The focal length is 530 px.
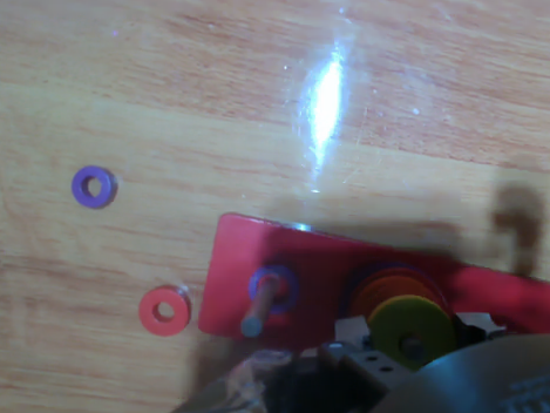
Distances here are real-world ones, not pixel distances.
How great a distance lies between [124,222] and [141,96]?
6.9 cm

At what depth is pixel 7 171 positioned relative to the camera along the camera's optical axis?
30.4 centimetres

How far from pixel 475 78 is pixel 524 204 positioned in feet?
0.25

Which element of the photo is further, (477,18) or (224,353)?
(224,353)

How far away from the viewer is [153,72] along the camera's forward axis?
29.3cm

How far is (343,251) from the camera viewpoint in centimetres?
28.9

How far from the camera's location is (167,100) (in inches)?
11.57

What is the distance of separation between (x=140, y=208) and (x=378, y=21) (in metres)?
0.17

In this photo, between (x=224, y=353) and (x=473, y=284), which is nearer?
(x=473, y=284)

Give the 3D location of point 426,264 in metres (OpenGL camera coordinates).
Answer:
(0.084, -0.032, -0.289)

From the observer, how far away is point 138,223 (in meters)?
0.30

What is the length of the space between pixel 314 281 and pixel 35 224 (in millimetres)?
157

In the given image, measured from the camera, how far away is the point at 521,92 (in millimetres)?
281

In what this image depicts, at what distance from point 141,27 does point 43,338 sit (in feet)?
0.60

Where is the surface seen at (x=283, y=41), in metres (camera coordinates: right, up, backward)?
(0.005, 0.088, -0.286)

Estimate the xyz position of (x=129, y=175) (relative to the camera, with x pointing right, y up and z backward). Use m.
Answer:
(-0.079, 0.017, -0.300)

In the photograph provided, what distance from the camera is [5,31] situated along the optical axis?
0.969ft

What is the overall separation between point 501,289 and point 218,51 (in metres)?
0.20

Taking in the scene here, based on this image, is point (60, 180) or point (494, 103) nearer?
point (494, 103)

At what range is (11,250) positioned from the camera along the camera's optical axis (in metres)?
0.31

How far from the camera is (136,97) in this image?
295 mm
